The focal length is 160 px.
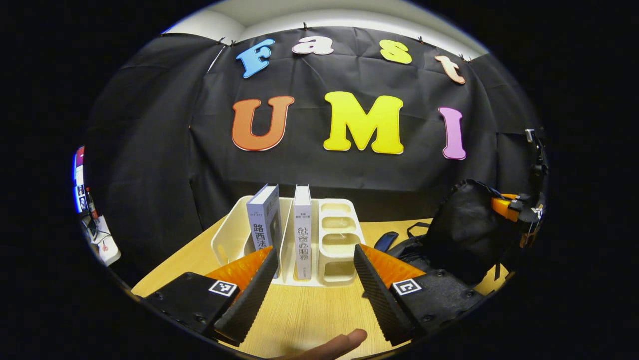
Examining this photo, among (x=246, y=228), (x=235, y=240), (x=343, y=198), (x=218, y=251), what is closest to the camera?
(x=218, y=251)

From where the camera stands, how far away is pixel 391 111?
0.56m

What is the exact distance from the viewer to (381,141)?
586mm

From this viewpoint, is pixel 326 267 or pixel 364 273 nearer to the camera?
pixel 364 273

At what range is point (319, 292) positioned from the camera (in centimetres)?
28.1

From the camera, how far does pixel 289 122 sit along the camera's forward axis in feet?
2.01

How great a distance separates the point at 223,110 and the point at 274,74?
12.68 inches

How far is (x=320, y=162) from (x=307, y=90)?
37.5 centimetres

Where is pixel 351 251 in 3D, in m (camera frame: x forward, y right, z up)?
(0.288, 0.067, -0.160)

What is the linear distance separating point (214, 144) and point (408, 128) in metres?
0.89

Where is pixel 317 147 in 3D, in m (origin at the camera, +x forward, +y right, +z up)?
(0.624, -0.003, 0.160)

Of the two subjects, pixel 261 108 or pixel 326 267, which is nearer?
pixel 326 267

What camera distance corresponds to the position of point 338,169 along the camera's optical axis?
0.62 metres

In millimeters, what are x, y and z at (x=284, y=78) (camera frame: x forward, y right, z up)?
(579, -159, 550)

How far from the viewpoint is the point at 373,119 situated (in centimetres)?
57.3

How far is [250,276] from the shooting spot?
0.283 feet

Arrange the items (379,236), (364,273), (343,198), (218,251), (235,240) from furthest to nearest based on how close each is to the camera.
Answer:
(343,198)
(379,236)
(235,240)
(218,251)
(364,273)

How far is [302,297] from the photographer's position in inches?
10.32

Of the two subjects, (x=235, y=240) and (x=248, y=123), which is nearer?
(x=235, y=240)

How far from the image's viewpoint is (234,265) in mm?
96

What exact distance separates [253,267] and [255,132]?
25.76 inches

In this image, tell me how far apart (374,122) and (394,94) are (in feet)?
0.66

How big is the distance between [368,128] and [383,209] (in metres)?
0.39
